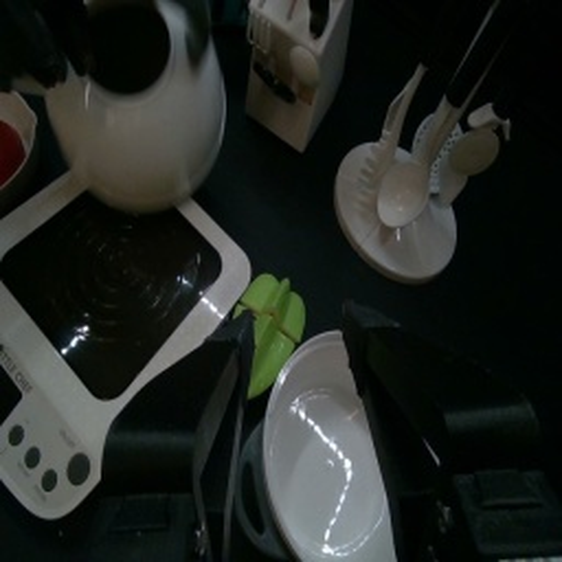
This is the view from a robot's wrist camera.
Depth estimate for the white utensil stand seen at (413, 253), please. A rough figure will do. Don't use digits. Thirty-three centimetres
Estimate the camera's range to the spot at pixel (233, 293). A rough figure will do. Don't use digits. Twenty-five centimetres
